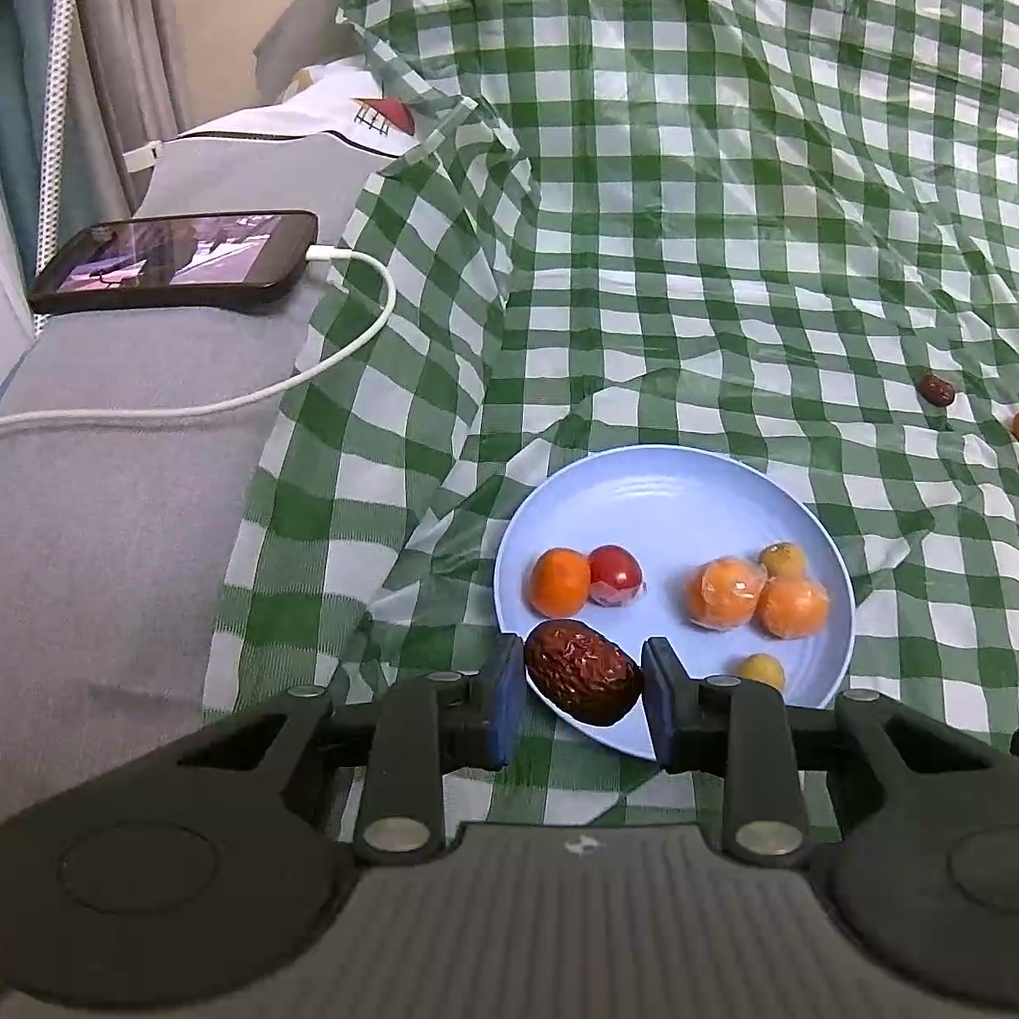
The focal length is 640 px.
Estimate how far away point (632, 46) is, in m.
0.503
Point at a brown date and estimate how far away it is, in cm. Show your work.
Position in the image: (582, 670)
Endpoints: (528, 638), (633, 707)
Span in the image = √((633 - 528)² + (707 - 638)²) = 126 px
Actual span ≈ 2.9 cm
Depth = focal length × actual span / span in the image = 640 × 2.9 / 126 = 14.7 cm
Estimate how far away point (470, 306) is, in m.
0.439
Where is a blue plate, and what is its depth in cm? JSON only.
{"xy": [674, 483], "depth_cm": 39.2}
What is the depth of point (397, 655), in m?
0.318
